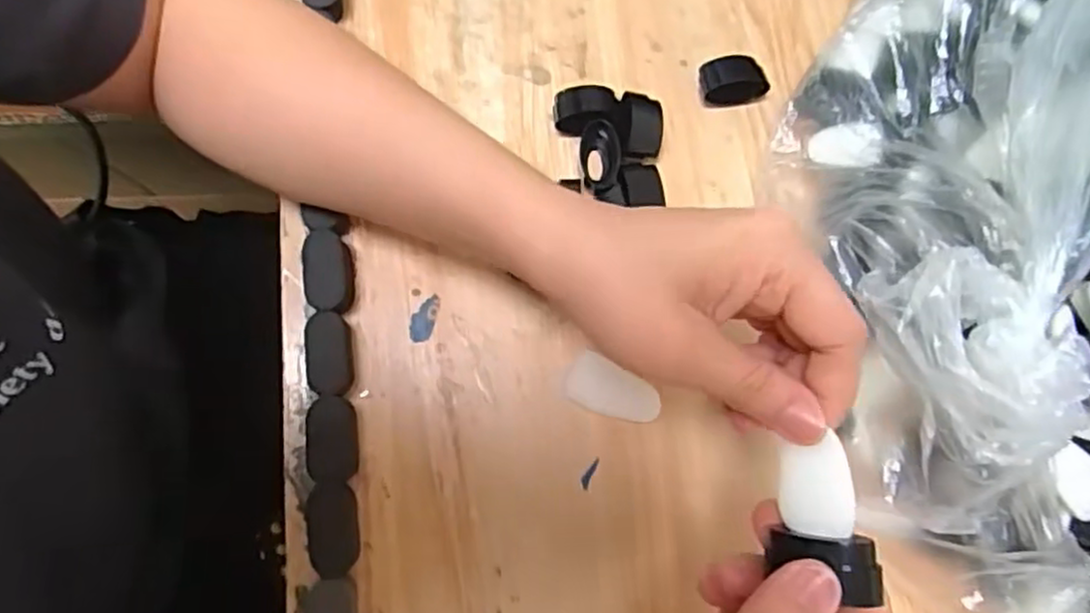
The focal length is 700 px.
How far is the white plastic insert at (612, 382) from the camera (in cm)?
32.8
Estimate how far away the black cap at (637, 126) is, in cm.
35.6
